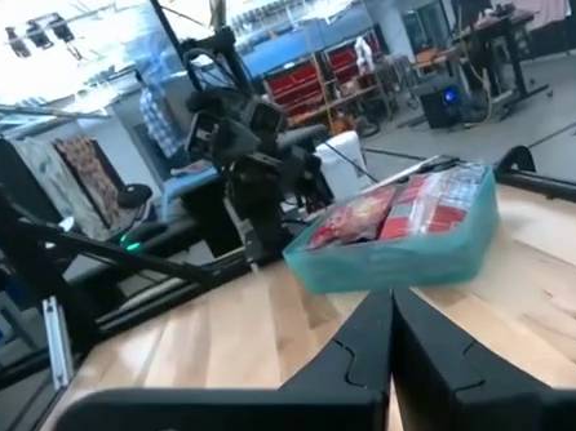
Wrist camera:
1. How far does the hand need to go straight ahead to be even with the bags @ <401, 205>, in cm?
40.5
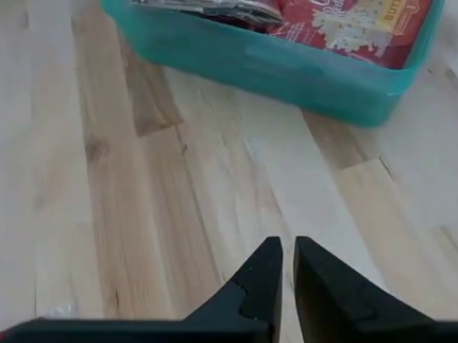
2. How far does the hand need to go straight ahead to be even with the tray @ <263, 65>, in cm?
17.7
